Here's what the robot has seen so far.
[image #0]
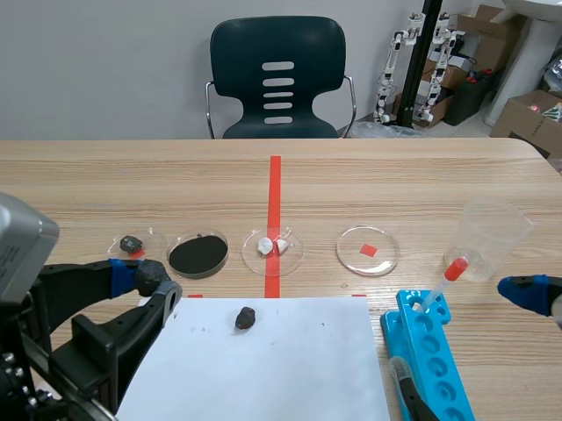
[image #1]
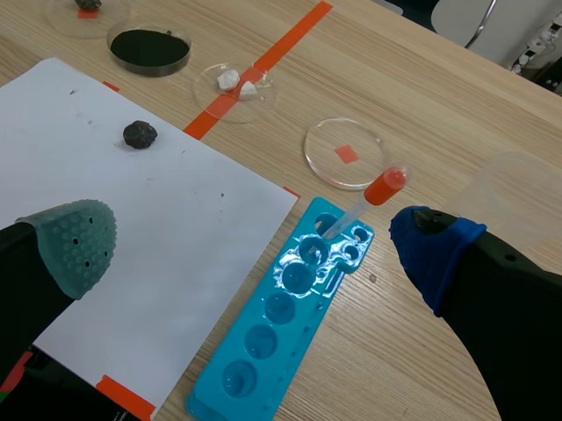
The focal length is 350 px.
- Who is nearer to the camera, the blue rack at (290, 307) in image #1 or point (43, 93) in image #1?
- the blue rack at (290, 307) in image #1
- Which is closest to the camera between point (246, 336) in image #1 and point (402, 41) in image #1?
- point (246, 336) in image #1
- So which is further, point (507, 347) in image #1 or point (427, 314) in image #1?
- point (427, 314) in image #1
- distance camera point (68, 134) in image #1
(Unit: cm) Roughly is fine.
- 32 centimeters
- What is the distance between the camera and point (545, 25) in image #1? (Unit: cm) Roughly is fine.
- 93 centimeters
